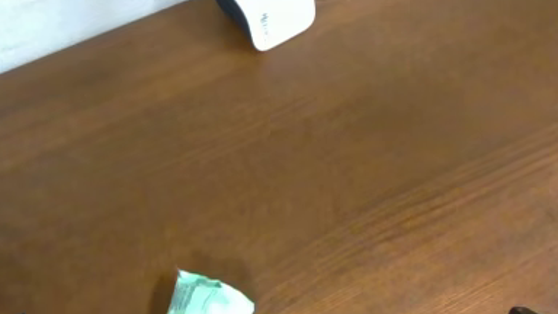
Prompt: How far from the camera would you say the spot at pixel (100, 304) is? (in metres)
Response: 0.410 metres

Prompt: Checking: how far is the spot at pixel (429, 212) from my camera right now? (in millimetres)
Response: 440 millimetres

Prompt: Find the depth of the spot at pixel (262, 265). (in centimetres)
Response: 42.1 centimetres

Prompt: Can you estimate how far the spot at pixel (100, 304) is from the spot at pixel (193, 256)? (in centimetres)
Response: 9.1 centimetres

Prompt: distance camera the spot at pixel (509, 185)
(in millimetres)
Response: 450 millimetres

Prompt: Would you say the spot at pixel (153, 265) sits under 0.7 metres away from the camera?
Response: yes

